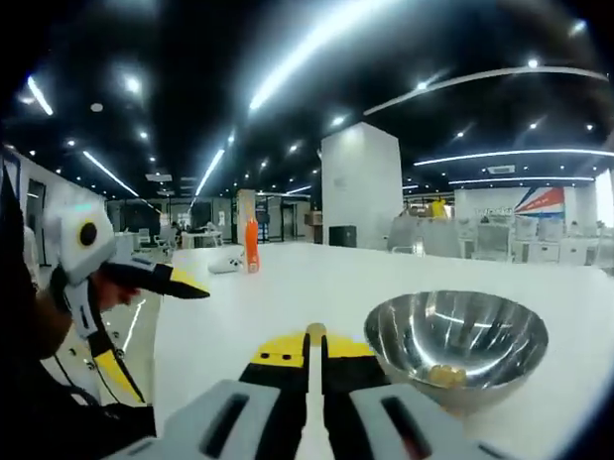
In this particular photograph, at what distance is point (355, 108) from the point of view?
2.93 metres

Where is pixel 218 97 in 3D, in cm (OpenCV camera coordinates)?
(-137.6, -203.8, 255.1)

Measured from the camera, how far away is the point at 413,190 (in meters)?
5.58

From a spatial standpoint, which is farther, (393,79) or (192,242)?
(192,242)

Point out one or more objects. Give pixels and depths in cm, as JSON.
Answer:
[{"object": "stainless steel bowl", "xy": [457, 340], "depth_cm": 17.3}]

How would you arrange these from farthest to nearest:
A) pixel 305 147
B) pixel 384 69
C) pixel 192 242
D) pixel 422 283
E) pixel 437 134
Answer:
pixel 192 242 > pixel 305 147 > pixel 437 134 > pixel 384 69 > pixel 422 283

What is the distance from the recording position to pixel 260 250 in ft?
4.75

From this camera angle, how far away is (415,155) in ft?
14.47

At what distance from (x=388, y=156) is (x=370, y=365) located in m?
3.82

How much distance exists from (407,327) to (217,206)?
6.92 metres

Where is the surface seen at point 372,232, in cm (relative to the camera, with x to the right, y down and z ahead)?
(97.3, 3.5, 302.0)

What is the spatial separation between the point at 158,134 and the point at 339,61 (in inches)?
145.03

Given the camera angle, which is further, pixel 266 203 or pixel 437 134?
pixel 266 203

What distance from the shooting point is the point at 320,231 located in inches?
157.27

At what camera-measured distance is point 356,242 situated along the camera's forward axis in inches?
122.00

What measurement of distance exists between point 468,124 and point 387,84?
6.397 feet

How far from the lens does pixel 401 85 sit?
7.235ft

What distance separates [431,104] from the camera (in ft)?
8.18
